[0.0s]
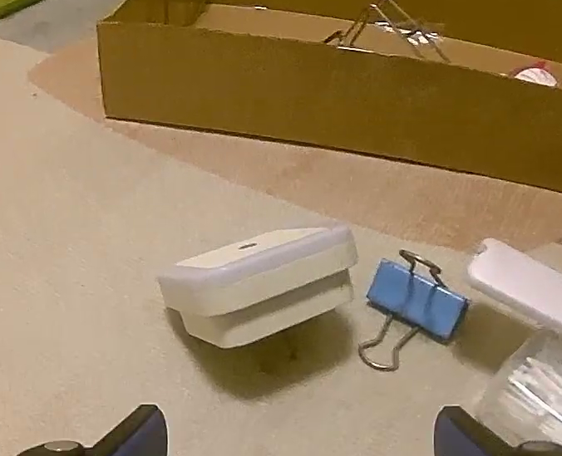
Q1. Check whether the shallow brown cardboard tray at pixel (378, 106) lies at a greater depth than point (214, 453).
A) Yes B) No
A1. A) Yes

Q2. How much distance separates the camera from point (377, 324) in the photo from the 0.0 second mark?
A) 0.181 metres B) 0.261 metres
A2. B) 0.261 metres

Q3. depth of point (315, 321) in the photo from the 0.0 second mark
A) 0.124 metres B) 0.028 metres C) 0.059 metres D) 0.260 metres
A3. D) 0.260 metres

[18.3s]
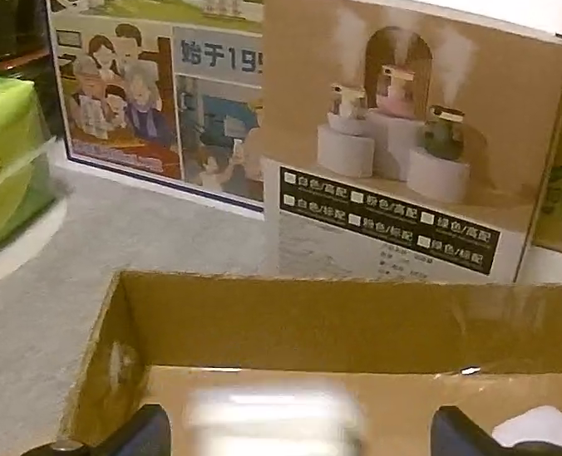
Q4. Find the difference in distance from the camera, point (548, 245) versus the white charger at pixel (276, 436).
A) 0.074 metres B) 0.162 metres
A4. B) 0.162 metres

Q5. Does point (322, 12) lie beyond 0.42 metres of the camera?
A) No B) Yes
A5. A) No

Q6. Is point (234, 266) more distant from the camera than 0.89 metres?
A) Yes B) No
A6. B) No

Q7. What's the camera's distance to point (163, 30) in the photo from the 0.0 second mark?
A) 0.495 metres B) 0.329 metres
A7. B) 0.329 metres

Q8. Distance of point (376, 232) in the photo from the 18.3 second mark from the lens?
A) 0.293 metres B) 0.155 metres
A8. A) 0.293 metres

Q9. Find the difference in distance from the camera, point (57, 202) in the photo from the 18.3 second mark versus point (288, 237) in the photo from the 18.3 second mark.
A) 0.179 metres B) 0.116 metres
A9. B) 0.116 metres

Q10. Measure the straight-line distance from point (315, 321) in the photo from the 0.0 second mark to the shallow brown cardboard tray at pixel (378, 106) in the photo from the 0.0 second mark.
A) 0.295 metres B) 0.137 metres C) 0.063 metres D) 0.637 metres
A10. B) 0.137 metres

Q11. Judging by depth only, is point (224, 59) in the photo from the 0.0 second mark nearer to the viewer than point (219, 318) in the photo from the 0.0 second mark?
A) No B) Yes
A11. A) No

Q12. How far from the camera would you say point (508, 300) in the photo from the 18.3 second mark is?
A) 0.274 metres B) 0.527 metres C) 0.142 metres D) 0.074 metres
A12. A) 0.274 metres

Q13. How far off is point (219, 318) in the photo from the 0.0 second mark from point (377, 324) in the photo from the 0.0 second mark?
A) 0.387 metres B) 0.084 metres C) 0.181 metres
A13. B) 0.084 metres

